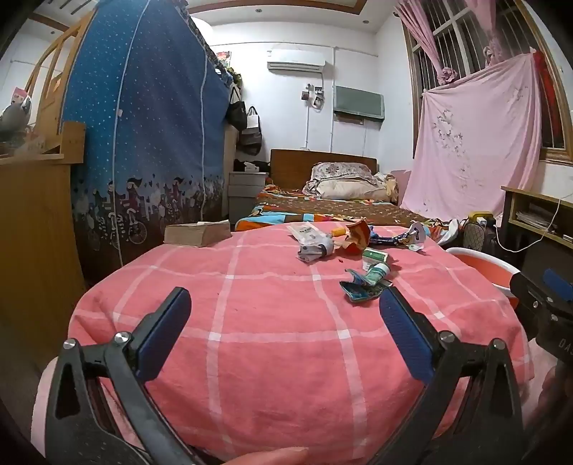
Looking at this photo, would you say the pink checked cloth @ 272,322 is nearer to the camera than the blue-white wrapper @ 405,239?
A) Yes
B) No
A
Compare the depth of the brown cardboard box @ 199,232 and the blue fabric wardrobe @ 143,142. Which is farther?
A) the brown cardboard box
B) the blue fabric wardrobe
B
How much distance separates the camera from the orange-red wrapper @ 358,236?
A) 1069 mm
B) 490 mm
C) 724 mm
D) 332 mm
D
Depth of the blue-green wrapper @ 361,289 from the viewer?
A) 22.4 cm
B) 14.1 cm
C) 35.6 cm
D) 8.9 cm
A
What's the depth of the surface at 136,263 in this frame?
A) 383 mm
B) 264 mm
B
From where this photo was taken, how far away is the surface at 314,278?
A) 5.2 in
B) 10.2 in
B
